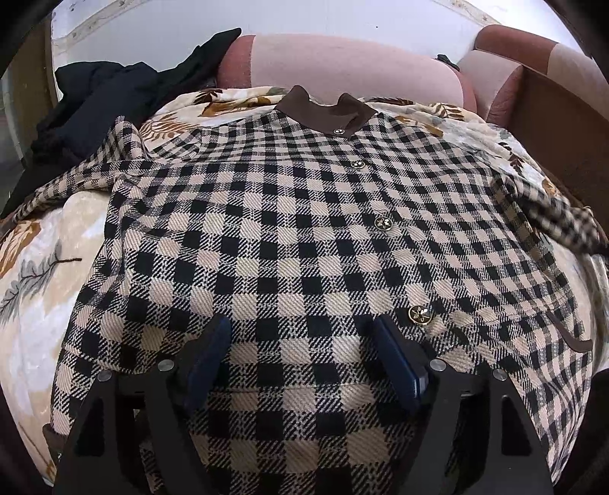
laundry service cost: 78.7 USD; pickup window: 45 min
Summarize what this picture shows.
A black and beige checked garment with a brown collar and shiny buttons is spread out on a leaf-patterned cloth, with two dark gripper fingers in front of it.

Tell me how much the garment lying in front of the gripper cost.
The photo can't tell me what the garment cost.

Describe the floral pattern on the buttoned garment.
It's checked, not floral.

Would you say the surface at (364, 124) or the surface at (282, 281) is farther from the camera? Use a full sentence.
Between the surface at (364, 124) and the surface at (282, 281), the one lying at greater depth is the surface at (364, 124).

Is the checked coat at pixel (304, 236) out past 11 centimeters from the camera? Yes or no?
yes

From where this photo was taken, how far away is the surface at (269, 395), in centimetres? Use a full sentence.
Along the camera's viewing axis, the surface at (269, 395) is 8.8 centimeters out.

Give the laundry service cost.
78.7 USD

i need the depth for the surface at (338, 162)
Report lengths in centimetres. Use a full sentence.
The picture puts the surface at (338, 162) at a depth of 23.1 centimeters.

